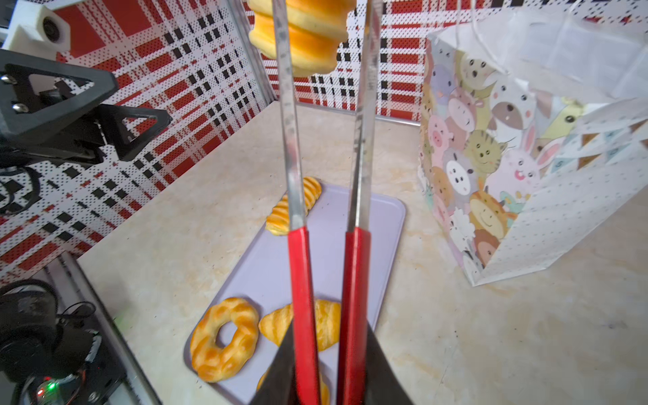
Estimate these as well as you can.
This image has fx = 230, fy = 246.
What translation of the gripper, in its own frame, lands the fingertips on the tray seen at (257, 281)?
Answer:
12.6 cm to the left, 22.6 cm down and 24.4 cm forward
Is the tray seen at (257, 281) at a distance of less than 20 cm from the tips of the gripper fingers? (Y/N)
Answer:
N
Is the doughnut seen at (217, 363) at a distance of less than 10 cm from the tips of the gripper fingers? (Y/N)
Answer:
N
